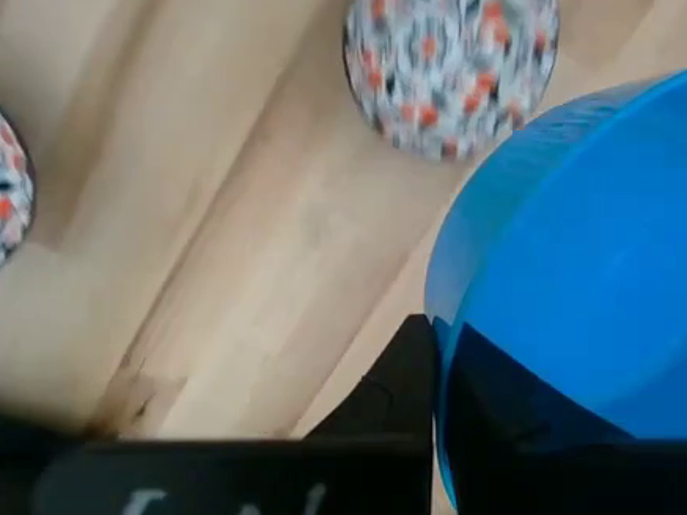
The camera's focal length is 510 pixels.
Is the spot at pixel (102, 69) further away from the camera than the spot at pixel (249, 289)? Format: JSON Answer: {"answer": false}
Which is farther away in this picture, the spot at pixel (11, 349) or the spot at pixel (472, 336)? Format: JSON Answer: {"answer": "spot at pixel (11, 349)"}
What is the depth value of the spot at pixel (47, 201)? (Unit: centimeters) Format: JSON Answer: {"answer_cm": 32}
Checking: how far is the spot at pixel (18, 388) from the spot at pixel (472, 336)? (Unit: centimeters) Format: JSON Answer: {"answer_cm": 37}
distance from camera to the spot at pixel (18, 388)? (Unit: centimeters) Format: JSON Answer: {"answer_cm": 36}
How far off is the spot at pixel (249, 289) from the spot at pixel (11, 349)? (Unit: centimeters) Format: JSON Answer: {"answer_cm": 15}
What's the depth to the spot at pixel (228, 222)? (Unit: centimeters) Format: JSON Answer: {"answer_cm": 34}
